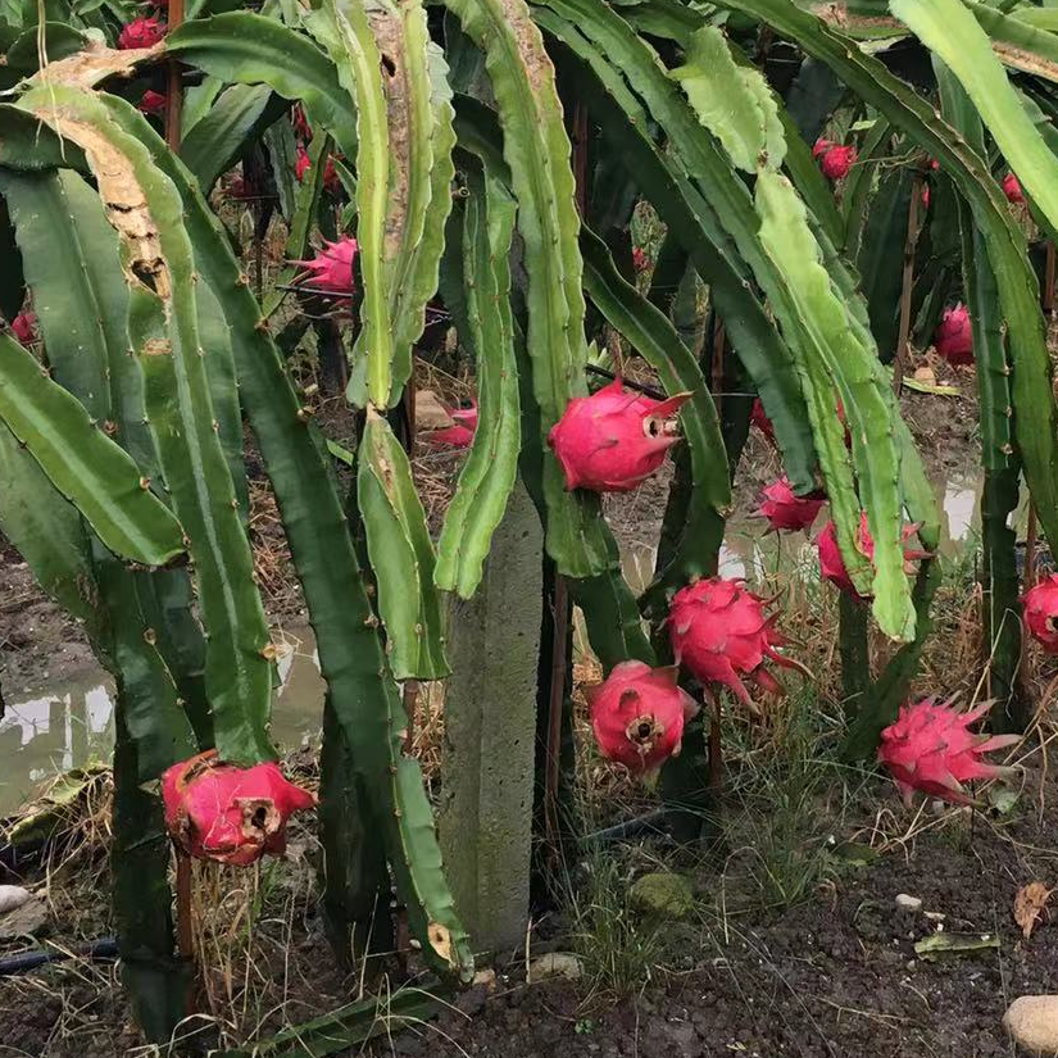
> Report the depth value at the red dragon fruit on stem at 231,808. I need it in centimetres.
About 147.1 centimetres.
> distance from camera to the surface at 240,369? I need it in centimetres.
It's roughly 153.5 centimetres from the lens.
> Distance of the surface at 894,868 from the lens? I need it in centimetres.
Its depth is about 189.3 centimetres.
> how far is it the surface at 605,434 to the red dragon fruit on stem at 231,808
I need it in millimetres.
Somewhere around 394 millimetres.
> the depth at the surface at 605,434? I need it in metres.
It's roughly 1.496 metres from the lens.
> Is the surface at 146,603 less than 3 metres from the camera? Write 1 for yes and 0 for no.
1
